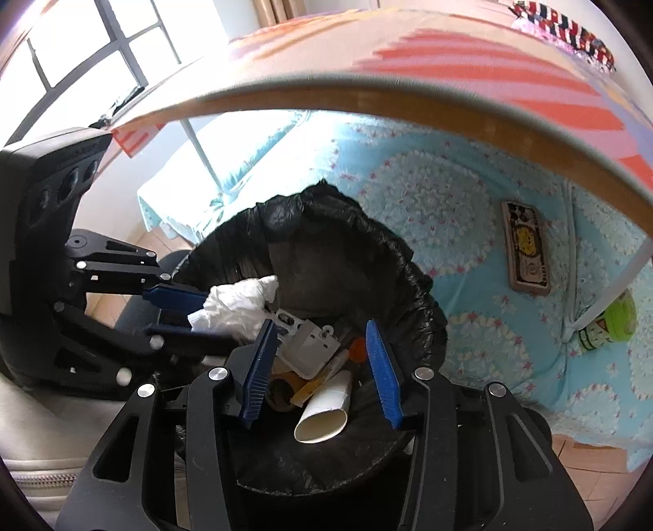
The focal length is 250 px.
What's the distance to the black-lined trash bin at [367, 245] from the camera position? 0.178 m
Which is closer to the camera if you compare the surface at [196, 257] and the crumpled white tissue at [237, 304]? the crumpled white tissue at [237, 304]
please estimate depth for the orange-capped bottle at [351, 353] 0.280 m
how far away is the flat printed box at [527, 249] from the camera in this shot 0.283 m
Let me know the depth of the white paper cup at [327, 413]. 0.199 m
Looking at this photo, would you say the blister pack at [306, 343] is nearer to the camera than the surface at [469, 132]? nope
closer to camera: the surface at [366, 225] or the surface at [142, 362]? the surface at [142, 362]
